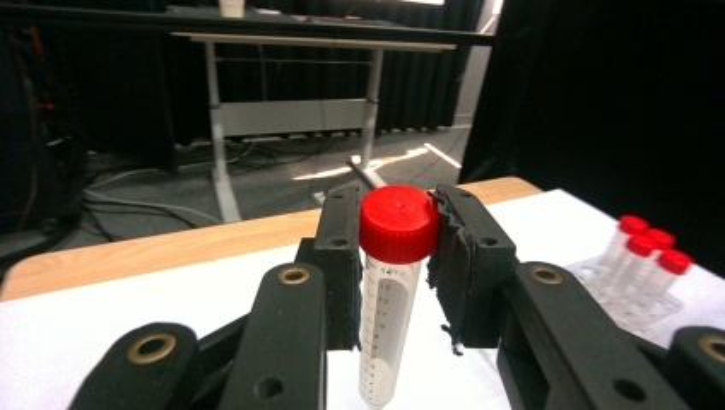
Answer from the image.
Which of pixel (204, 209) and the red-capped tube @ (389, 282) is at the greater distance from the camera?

My answer is pixel (204, 209).

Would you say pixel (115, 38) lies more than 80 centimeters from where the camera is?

yes

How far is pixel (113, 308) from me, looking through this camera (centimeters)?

34.7 centimeters, roughly.

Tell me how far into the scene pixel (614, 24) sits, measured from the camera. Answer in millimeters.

The depth is 1047 millimeters.

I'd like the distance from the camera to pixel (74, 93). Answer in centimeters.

Roughly 162.0 centimeters from the viewpoint.

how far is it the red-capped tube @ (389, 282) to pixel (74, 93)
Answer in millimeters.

Estimated: 2049 millimeters.

